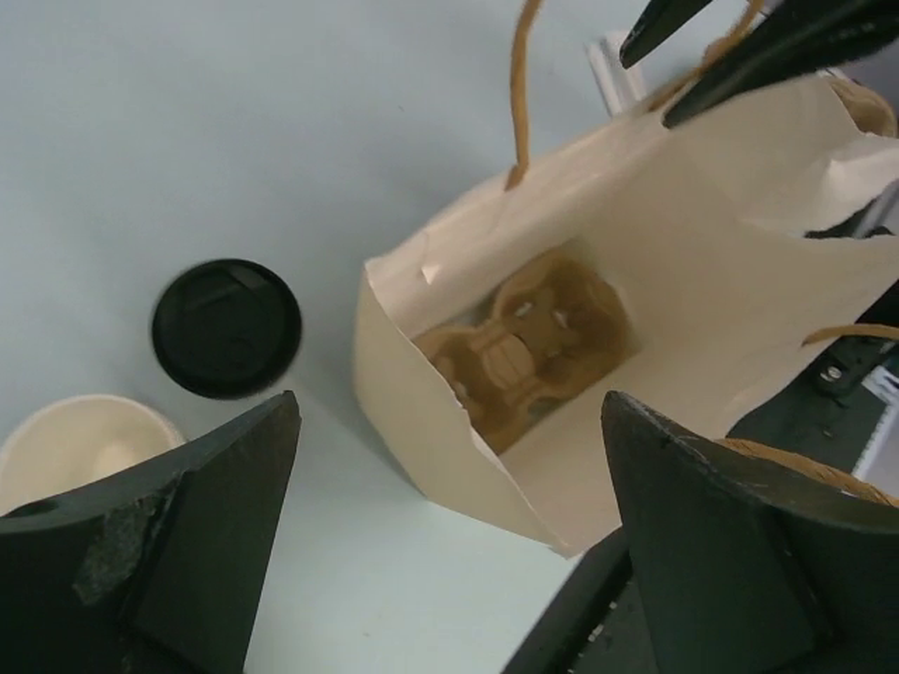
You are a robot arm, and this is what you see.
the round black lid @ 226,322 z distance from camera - 33 centimetres
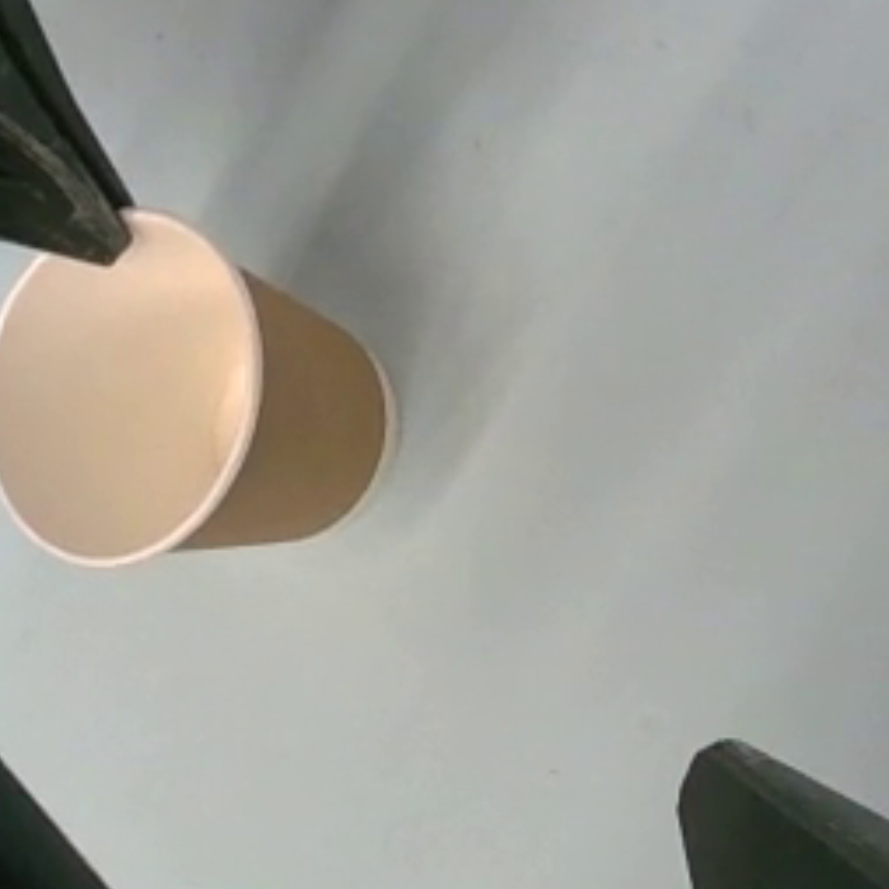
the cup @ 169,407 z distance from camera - 39 centimetres
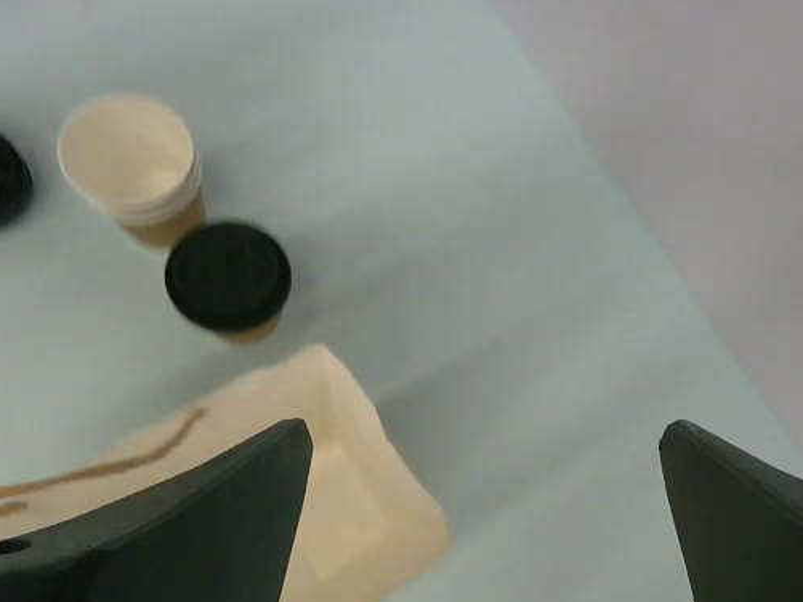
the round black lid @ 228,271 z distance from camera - 47 centimetres
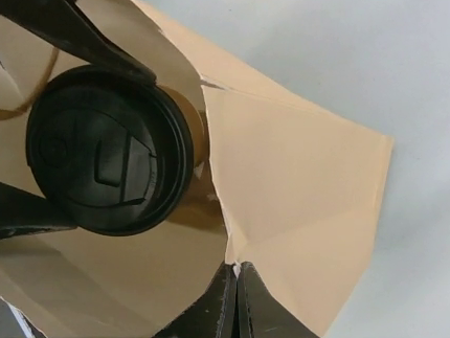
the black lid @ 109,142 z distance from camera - 20 centimetres
